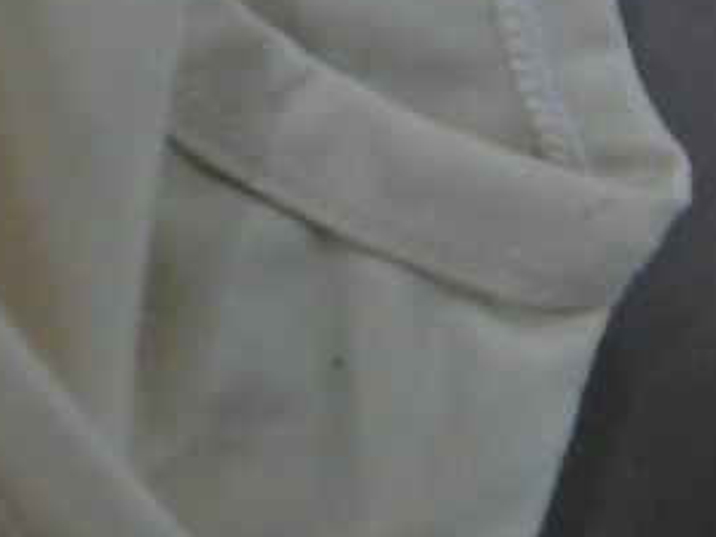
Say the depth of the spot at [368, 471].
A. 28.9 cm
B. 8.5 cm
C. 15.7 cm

C

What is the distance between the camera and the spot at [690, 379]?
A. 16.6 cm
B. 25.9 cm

A

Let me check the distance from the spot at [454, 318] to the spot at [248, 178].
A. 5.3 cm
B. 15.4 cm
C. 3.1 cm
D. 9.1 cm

C

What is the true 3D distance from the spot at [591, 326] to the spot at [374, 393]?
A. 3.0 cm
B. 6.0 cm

A

